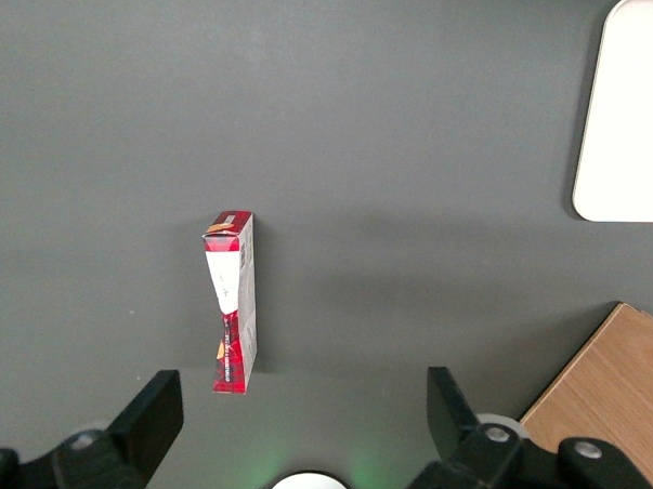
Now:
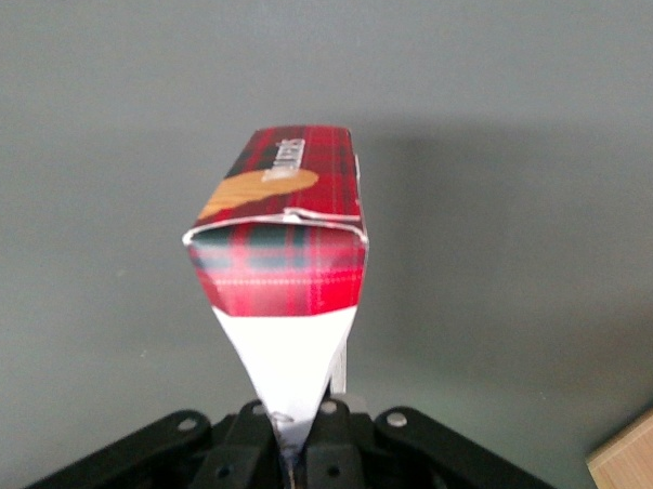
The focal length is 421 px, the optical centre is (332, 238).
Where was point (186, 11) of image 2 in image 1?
[197, 148]
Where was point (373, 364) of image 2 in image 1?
[312, 387]
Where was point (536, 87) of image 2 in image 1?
[405, 197]
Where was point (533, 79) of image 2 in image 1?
[402, 193]
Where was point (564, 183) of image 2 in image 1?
[430, 255]
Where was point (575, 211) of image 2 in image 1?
[440, 274]
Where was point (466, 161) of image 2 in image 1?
[367, 240]
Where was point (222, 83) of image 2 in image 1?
[215, 189]
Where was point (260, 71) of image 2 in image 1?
[239, 183]
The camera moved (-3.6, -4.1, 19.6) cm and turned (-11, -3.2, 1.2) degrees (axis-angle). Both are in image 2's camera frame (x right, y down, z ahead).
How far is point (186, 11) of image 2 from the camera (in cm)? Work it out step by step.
Match in image 1: (197, 148)
Lens distortion: small
Corrected for the turn = (197, 148) rotated by (11, 3.2, -1.2) degrees = (212, 64)
Parallax in y = 64 - 11 = 53 px
Pixels from centre = 64 - 238 = -174 px
Depth = (focal length * move down - pixels from centre * move ahead) / parallax = (421 * (-4.1) - (-174) * 19.6) / 53 = (-1726.1 - (-3410.4)) / 53 = 1684.3 / 53 = 31.8 cm
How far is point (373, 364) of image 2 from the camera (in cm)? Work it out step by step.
Match in image 1: (312, 387)
Lens distortion: small
Corrected for the turn = (312, 387) rotated by (11, 3.2, -1.2) degrees = (338, 301)
Parallax in y = 301 - 364 = -63 px
Pixels from centre = 301 - 238 = 63 px
Depth = (focal length * move down - pixels from centre * move ahead) / parallax = (421 * (-4.1) - 63 * 19.6) / (-63) = (-1726.1 - 1234.8) / (-63) = -2960.9 / (-63) = 47.0 cm
